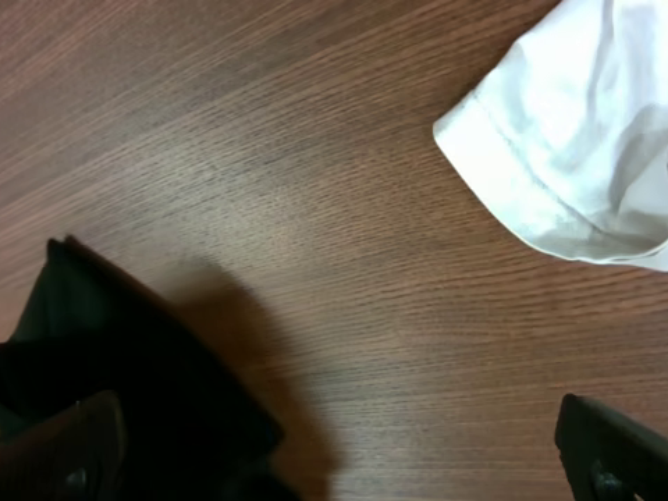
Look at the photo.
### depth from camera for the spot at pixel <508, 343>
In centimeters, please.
The z-distance from the camera to the spot at pixel <508, 343> is 20.5 centimeters.

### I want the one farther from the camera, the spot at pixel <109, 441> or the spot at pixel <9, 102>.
Depth comparison of the spot at pixel <109, 441> and the spot at pixel <9, 102>: the farther is the spot at pixel <9, 102>.

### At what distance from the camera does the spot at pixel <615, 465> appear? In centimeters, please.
From where the picture was taken, the spot at pixel <615, 465> is about 7.5 centimeters away.

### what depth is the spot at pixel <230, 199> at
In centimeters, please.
The camera sees the spot at pixel <230, 199> at a depth of 23.9 centimeters.

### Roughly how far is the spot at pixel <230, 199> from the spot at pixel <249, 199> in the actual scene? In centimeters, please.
The spot at pixel <230, 199> and the spot at pixel <249, 199> sit about 1.2 centimeters from each other.

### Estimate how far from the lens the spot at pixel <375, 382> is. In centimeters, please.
From the viewpoint of this photo, the spot at pixel <375, 382> is 23.8 centimeters away.

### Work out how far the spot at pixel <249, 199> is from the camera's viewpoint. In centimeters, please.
By my estimate, the spot at pixel <249, 199> is 23.4 centimeters from the camera.

